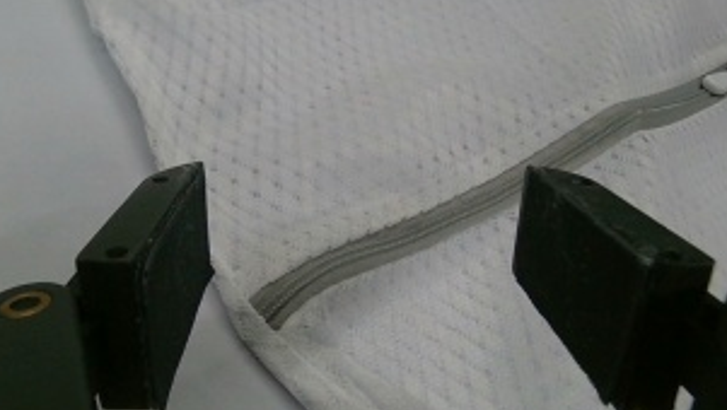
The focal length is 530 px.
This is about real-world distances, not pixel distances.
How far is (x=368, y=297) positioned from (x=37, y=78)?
120mm

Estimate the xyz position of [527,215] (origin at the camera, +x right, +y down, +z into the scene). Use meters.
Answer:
(0.031, 0.002, 0.103)

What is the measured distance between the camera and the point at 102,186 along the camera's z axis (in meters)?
0.140

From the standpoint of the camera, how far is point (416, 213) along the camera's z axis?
0.165 metres

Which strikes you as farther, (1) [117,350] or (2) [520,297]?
(2) [520,297]

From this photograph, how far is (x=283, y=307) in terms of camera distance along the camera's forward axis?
13.8 cm

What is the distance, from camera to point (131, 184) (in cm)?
14.3

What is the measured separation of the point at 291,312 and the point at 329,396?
0.076ft

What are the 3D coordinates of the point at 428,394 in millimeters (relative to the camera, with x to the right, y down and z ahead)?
(17, 50, 142)

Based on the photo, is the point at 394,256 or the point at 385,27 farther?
the point at 385,27

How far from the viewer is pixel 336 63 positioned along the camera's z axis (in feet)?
0.622

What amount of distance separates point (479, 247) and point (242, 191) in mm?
76

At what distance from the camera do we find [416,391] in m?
0.141

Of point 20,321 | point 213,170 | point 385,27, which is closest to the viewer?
point 20,321

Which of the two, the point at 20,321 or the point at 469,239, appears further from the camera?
the point at 469,239

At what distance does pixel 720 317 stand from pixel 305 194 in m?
0.107

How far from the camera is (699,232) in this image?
0.211 meters

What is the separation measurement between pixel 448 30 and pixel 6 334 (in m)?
0.201

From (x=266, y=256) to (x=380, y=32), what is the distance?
109mm

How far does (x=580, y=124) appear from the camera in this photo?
0.708 feet

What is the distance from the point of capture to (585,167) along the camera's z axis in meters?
0.209

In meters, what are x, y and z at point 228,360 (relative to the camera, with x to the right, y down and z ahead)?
(-0.034, 0.039, 0.128)

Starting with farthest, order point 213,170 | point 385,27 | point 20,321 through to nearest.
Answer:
point 385,27
point 213,170
point 20,321
